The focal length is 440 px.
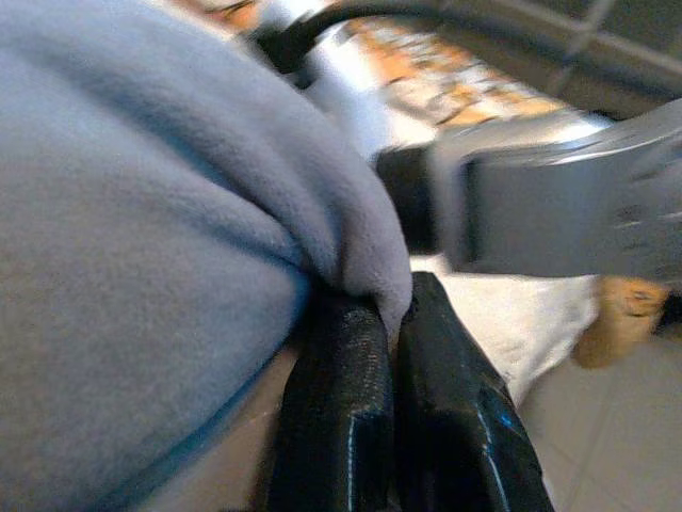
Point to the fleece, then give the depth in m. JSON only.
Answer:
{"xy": [160, 236], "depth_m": 0.060}

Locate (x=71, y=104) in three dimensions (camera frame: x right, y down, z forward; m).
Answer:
(-0.040, -0.023, 0.064)

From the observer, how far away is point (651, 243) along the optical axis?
0.423 feet

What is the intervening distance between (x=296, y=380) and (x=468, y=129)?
110mm

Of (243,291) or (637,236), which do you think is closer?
(243,291)

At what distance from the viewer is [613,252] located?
0.436 feet

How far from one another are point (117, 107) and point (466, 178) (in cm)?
10.0

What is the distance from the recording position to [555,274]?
0.463 ft

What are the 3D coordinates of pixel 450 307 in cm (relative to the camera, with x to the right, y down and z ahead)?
(1.8, 0.8, 7.7)

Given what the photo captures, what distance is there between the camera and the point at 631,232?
5.09 inches

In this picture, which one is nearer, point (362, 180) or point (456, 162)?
point (362, 180)

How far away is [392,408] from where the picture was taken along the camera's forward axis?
62 mm

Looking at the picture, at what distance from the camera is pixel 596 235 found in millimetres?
132

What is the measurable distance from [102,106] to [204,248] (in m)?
0.03

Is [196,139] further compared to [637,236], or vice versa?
[637,236]

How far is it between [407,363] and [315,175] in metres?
0.03

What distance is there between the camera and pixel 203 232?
0.06m

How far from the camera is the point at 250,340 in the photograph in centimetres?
7.0
